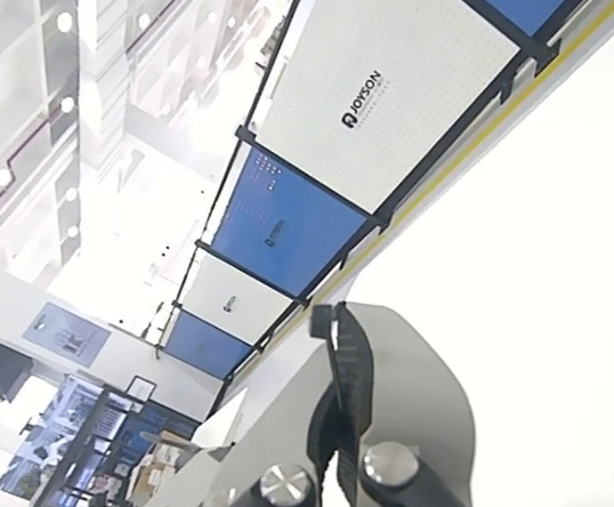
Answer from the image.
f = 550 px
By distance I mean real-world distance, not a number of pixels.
1. Tell me how far it is between the spot at (275, 212) and the spot at (455, 139).
1.31 metres
2. Estimate the distance between the camera and the spot at (226, 310).
4.52 metres
3. Between the spot at (201, 121) and the spot at (31, 326), what's the distance?
3.43 metres
4. Depth to the spot at (31, 326), please.
5.09 metres
5. I'd like the distance from the camera to the spot at (339, 135).
2.97 metres
